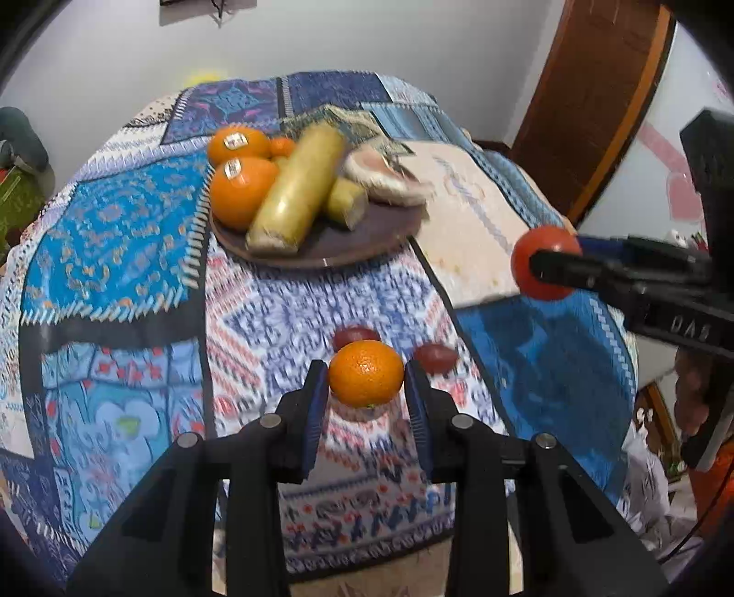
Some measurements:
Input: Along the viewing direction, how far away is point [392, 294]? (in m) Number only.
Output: 0.198
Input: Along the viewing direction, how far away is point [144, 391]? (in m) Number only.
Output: 0.129
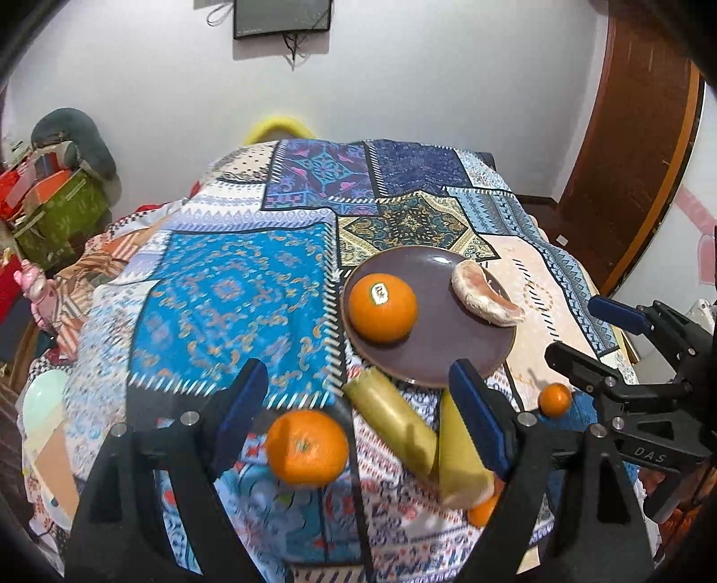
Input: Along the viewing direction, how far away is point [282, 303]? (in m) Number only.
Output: 0.291
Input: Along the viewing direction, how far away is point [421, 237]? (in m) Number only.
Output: 0.402
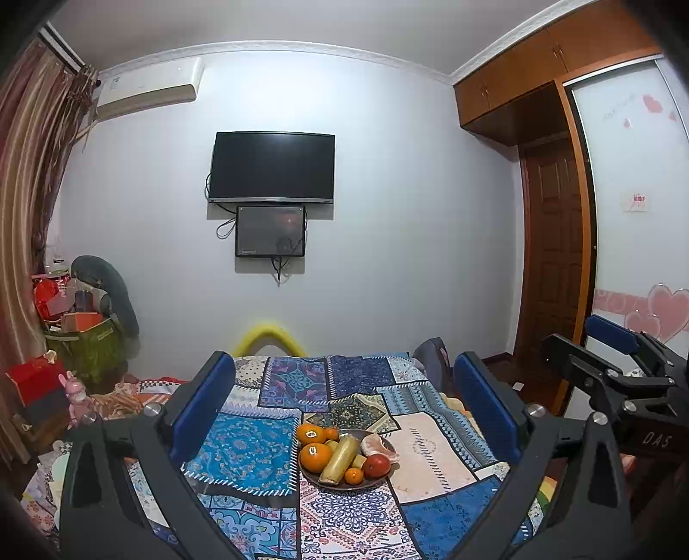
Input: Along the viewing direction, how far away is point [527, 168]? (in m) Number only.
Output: 1.780
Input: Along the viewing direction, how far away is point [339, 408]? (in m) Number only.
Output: 0.653
